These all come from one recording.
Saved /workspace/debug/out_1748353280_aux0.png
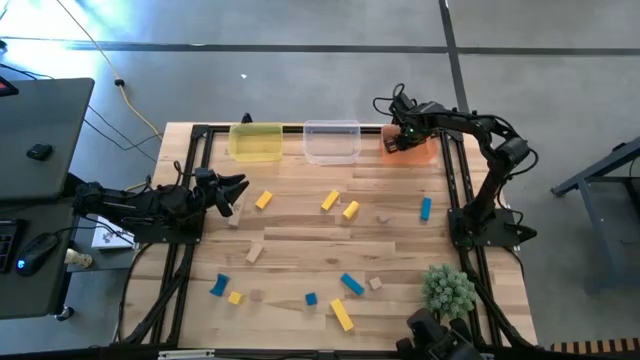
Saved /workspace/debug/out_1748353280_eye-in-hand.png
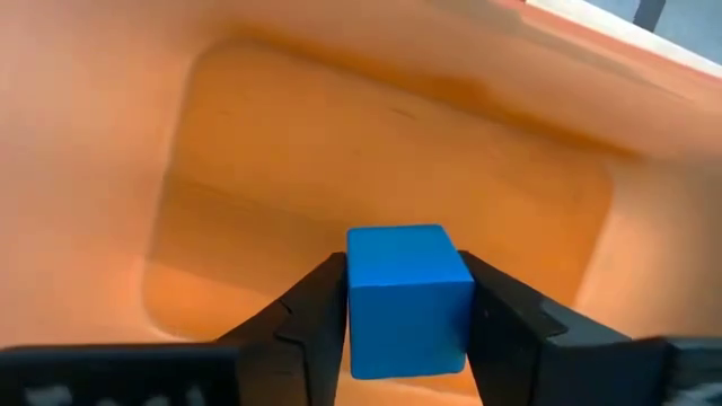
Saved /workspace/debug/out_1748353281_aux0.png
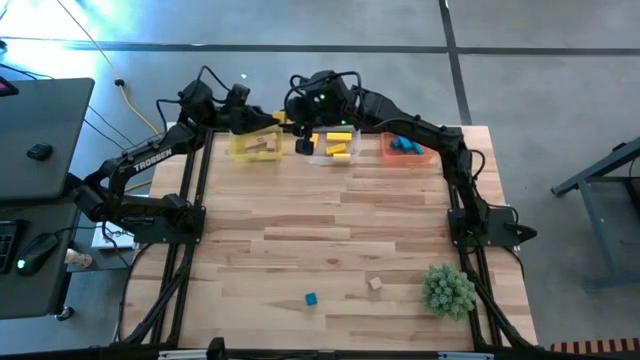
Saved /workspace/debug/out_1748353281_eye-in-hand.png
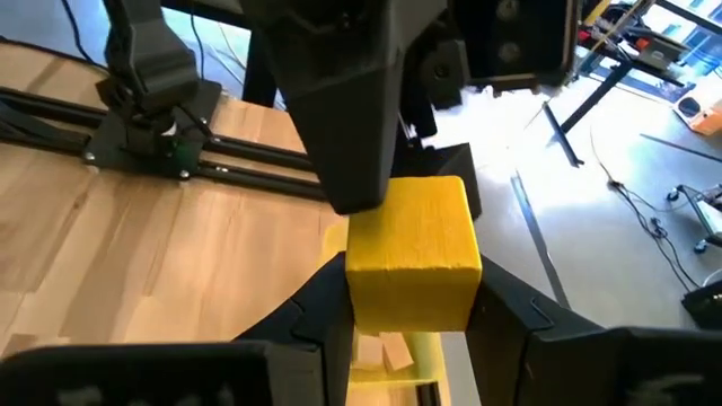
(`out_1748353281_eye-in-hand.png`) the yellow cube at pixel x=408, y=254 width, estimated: 1.2 inches
